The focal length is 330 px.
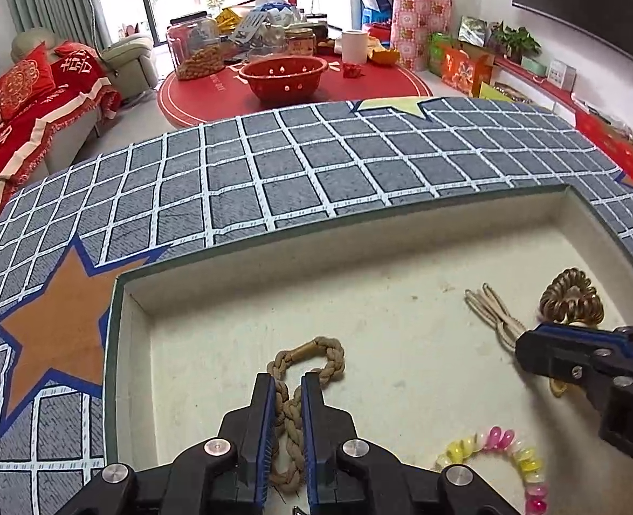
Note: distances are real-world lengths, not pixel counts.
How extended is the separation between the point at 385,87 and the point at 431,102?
411mm

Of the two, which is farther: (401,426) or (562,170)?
(562,170)

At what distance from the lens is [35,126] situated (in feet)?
2.93

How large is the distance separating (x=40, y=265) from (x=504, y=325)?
1.036 feet

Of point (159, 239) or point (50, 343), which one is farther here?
point (159, 239)

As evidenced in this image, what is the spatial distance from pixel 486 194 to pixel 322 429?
0.16 metres

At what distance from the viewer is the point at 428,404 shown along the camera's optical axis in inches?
4.92

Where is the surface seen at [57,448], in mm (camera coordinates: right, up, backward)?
(-130, -92, -108)

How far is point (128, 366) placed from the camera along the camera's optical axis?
120 mm

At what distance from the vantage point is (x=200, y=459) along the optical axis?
0.06 metres

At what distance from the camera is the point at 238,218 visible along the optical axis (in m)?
0.21

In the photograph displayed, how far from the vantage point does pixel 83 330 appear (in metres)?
0.16

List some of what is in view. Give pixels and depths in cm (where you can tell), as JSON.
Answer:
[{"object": "braided tan rope bracelet", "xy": [329, 352]}, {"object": "shallow cream tray", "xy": [232, 263], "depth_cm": 15.2}, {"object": "checked cloth", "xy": [286, 166], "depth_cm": 25.1}, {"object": "red round table", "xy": [214, 97], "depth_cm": 70.4}]

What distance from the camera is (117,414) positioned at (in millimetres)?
98

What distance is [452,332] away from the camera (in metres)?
0.15

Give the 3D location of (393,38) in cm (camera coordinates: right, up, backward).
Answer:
(58.4, 160.9, -201.1)

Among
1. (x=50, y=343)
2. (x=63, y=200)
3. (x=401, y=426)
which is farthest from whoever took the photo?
(x=63, y=200)

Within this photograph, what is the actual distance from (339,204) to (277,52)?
0.92m
